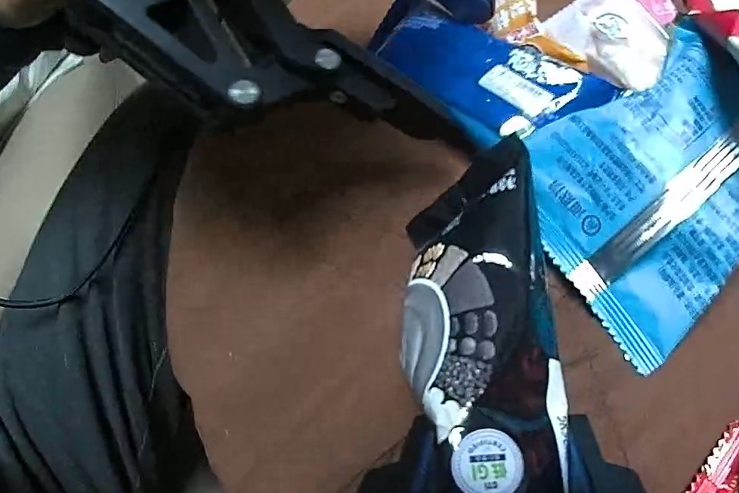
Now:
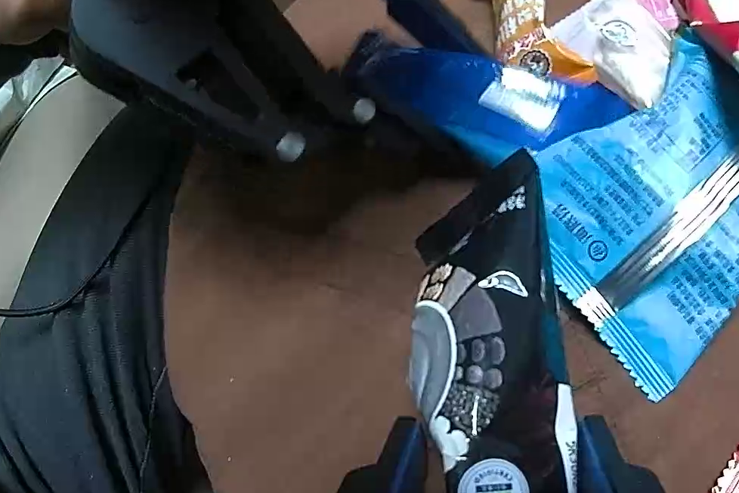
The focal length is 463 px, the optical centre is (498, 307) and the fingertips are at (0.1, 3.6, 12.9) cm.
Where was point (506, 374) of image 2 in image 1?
[499, 347]
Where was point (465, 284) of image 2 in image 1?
[457, 261]
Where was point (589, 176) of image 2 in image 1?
[584, 153]
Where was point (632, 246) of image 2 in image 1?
[624, 221]
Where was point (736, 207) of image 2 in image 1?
[727, 187]
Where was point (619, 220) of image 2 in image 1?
[612, 196]
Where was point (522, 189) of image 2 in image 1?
[513, 171]
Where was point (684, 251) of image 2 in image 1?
[675, 227]
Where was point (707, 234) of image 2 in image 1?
[698, 211]
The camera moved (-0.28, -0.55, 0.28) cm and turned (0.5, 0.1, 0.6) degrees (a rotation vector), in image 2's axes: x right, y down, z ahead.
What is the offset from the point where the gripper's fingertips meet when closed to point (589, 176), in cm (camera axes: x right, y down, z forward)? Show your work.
Same point in image 1: (584, 153)
Lens distortion: too large to triangulate
Depth by eye ≈ 12.8 cm
Right of the camera ≈ 2.6 cm
Down from the camera ≈ -3.8 cm
Offset = (right, down, depth) − fingertips = (2.6, -3.8, 12.8) − (0.1, 3.6, 12.9) = (2.5, -7.4, -0.1) cm
If I closed now, would that point be between the fingertips? no
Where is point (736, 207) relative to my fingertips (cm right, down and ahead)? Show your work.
Same point in image 1: (727, 187)
Lens distortion: too large to triangulate
Depth by eye ≈ 12.5 cm
Right of the camera ≈ 7.2 cm
Down from the camera ≈ -3.0 cm
Offset = (right, down, depth) − fingertips = (7.2, -3.0, 12.5) − (0.1, 3.6, 12.9) = (7.1, -6.6, -0.4) cm
If I closed now, would that point be between the fingertips? no
